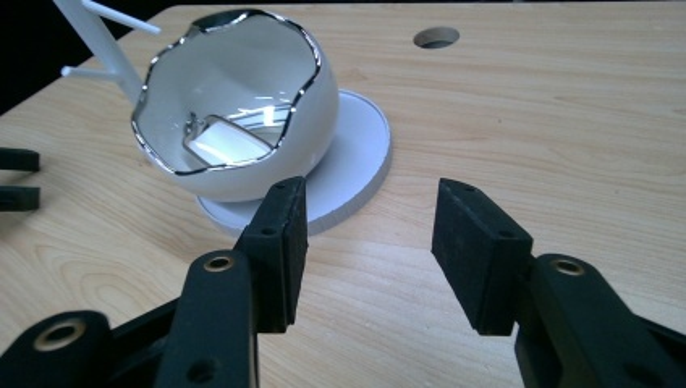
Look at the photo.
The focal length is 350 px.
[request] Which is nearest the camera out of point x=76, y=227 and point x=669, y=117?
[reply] Point x=669, y=117.
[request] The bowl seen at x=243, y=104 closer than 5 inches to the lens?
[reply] No.
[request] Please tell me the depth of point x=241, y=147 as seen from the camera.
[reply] 10.1 inches.
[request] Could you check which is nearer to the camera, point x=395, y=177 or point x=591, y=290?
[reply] Point x=591, y=290.
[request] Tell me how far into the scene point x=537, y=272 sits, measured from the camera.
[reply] 2.7 inches.
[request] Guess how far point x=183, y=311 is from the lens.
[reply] 2.3 inches.
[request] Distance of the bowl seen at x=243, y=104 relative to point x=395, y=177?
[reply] 5.3 inches.
